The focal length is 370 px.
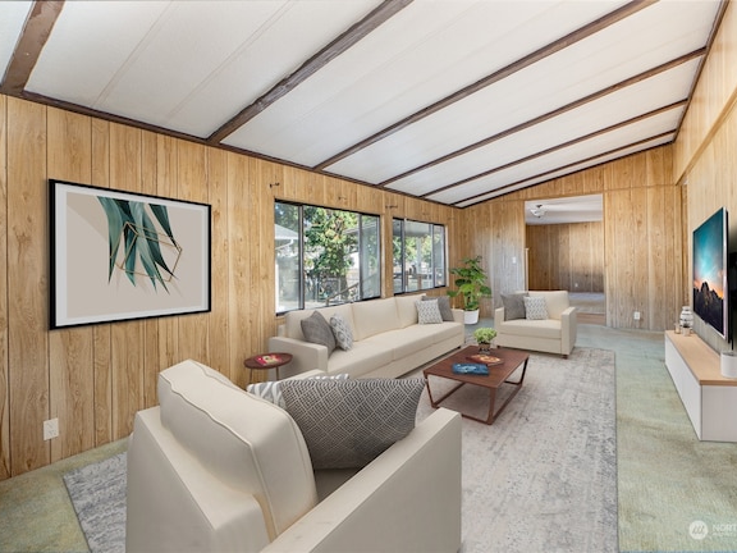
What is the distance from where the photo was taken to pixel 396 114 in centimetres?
335

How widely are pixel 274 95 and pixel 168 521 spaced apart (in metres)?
2.56

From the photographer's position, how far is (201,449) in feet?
3.60

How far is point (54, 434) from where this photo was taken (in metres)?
2.43

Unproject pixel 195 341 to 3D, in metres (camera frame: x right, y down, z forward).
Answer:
(-1.48, 0.55, 3.21)

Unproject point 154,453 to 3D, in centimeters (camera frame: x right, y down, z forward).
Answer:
(-72, 60, 126)

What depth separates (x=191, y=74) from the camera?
92.4 inches

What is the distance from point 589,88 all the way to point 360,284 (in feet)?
11.3

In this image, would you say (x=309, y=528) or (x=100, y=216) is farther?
(x=100, y=216)

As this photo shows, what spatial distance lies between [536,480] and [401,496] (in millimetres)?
1309

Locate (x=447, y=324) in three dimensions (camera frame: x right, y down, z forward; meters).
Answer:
(1.05, 0.64, 4.89)

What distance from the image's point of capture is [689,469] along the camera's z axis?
2.15 m

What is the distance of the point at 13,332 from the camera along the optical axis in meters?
2.27

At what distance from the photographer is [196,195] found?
3.22 meters

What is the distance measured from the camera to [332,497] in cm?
106

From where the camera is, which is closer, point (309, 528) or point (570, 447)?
point (309, 528)

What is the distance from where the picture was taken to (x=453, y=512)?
152cm

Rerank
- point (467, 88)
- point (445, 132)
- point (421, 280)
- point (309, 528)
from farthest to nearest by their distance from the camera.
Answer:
point (421, 280) > point (445, 132) > point (467, 88) > point (309, 528)

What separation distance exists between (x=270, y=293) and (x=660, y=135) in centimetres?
602

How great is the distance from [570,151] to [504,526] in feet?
17.3

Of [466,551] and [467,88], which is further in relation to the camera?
[467,88]

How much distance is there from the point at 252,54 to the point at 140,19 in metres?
0.58

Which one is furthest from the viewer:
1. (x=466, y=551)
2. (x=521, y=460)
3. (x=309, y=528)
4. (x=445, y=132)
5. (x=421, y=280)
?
(x=421, y=280)
